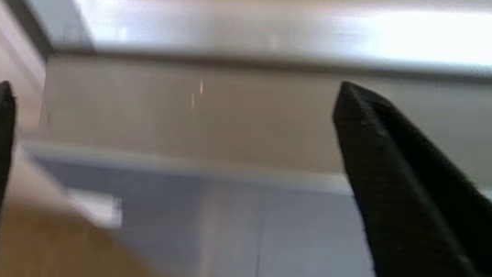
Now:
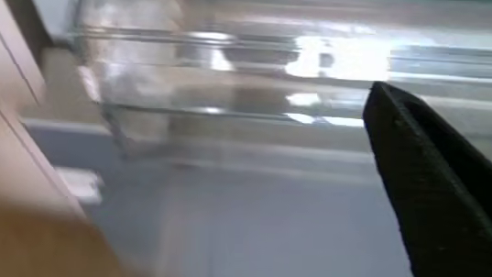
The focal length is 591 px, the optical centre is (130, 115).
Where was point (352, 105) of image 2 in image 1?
hidden
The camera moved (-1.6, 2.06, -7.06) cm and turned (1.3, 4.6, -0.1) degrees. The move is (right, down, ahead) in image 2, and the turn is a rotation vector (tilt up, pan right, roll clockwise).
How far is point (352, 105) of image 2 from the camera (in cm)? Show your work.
Same point in image 1: hidden, so can't triangulate
Estimated depth ≈ 36.4 cm
